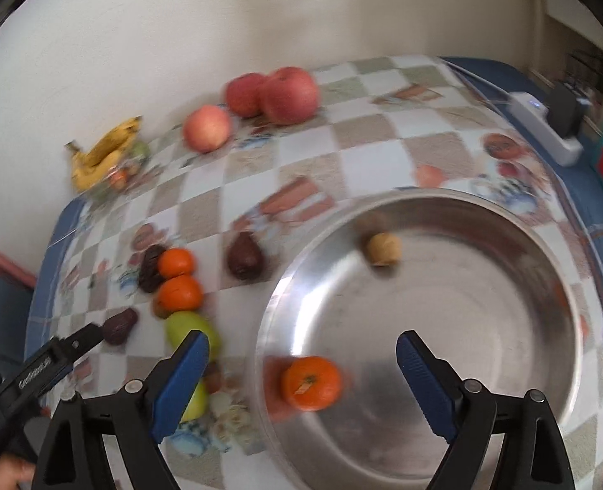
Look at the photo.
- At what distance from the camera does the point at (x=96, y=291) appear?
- Depth: 29.6 cm.
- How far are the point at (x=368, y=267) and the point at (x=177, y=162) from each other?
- Around 34.8 cm, point to point.
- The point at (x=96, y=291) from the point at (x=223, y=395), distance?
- They're about 28.1 cm apart.
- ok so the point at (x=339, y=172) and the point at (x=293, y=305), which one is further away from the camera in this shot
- The point at (x=339, y=172) is further away.
